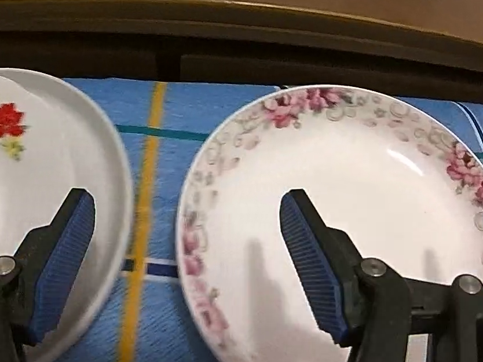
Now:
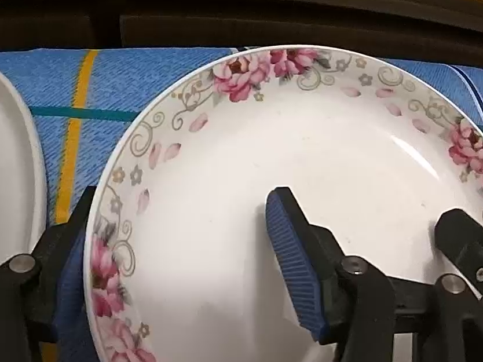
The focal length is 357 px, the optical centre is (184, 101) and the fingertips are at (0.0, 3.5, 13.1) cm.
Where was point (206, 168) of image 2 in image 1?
[258, 177]
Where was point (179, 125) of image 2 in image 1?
[238, 143]
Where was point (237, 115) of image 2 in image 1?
[281, 138]
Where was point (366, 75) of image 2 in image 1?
[380, 109]
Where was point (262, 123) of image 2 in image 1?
[299, 145]
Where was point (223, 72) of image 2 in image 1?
[271, 104]
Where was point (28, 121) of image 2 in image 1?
[115, 136]
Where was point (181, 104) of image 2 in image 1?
[241, 128]
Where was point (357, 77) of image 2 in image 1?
[373, 111]
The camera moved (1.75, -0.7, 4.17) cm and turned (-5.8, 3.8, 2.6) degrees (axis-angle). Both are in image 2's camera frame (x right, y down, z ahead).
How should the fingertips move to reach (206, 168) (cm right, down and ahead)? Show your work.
Same point in image 1: (258, 177)
Lens distortion: too large to triangulate
Estimated depth ≈ 13.1 cm
Right of the camera = (x − centre x) × depth / focal length = (206 − 184) × 13.1 / 357 = 0.8 cm
Down from the camera = (y − centre y) × depth / focal length = (168 − 101) × 13.1 / 357 = 2.5 cm
Offset = (right, down, depth) − fingertips = (0.8, 2.5, 13.1) − (0.0, 3.5, 13.1) = (0.8, -1.0, 0.0) cm
Between the fingers? yes
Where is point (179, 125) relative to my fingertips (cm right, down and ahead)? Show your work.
Same point in image 1: (238, 143)
Lens distortion: small
Corrected for the turn = (238, 143) rotated by (5.8, -3.8, -2.6) degrees = (215, 105)
Parallax in x = 215 − 179 = 36 px
Pixels from centre = 215 − 184 = 31 px
Depth = (focal length × move right − pixels from centre × move ahead) / parallax = (357 × 1.75 − 31 × 4.17) / 36 = (624.75 − 129.27) / 36 = 495.48 / 36 = 13.8 cm
Right of the camera = (x − centre x) × depth / focal length = (179 − 184) × 13.8 / 357 = -0.2 cm
Down from the camera = (y − centre y) × depth / focal length = (125 − 101) × 13.8 / 357 = 0.9 cm
Offset = (right, down, depth) − fingertips = (-0.2, 0.9, 13.8) − (0.0, 3.5, 13.1) = (-0.2, -2.6, 0.7) cm
Between the fingers? no
